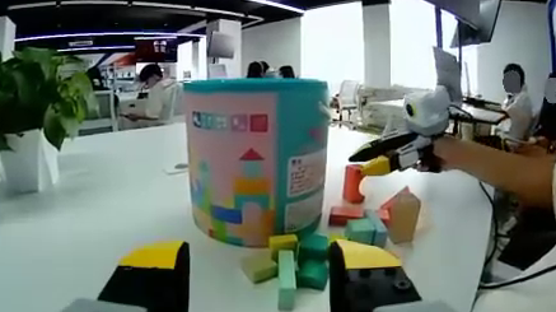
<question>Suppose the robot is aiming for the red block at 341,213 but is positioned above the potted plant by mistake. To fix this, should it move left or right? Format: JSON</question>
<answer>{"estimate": "right"}</answer>
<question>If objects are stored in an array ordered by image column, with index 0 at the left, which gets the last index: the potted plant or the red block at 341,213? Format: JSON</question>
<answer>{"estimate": "the red block"}</answer>
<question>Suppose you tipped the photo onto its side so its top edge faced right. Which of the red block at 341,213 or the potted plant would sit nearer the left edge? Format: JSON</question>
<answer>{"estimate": "the red block"}</answer>
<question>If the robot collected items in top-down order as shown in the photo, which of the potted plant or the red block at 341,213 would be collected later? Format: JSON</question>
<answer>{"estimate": "the red block"}</answer>
